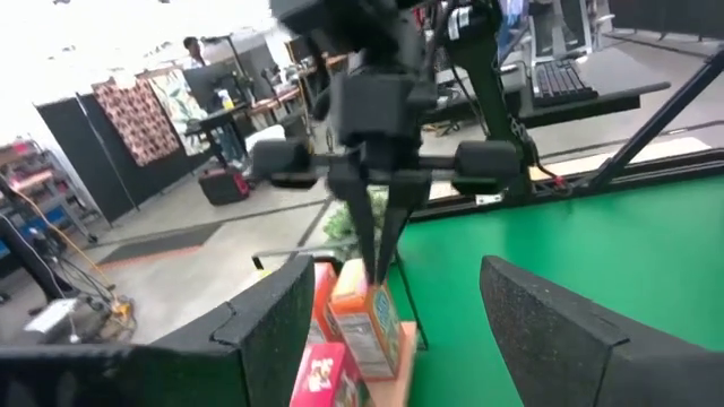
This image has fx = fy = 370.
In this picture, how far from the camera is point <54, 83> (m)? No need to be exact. 4.44 metres
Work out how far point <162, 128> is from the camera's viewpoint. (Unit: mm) 5402 millimetres
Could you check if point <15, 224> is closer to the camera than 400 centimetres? yes
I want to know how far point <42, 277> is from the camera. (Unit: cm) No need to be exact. 274 centimetres
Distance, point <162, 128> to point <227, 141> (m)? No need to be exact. 1.81 metres
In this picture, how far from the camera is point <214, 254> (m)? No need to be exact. 3.11 metres
